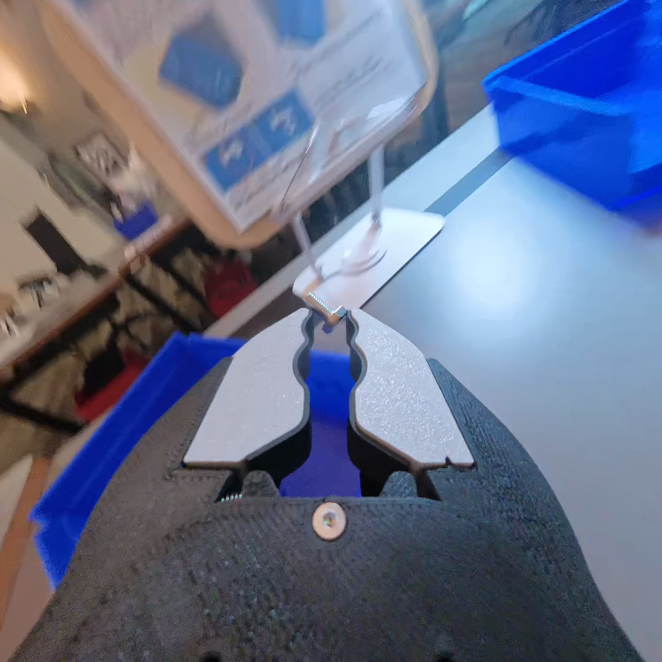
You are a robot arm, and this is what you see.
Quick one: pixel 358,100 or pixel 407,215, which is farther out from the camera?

pixel 407,215

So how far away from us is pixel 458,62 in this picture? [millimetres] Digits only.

3371

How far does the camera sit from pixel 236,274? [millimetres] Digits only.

1890

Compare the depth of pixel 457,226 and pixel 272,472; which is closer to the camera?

pixel 272,472

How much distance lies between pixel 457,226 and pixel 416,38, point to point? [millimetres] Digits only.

219

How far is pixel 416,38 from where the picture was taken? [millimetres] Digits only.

315

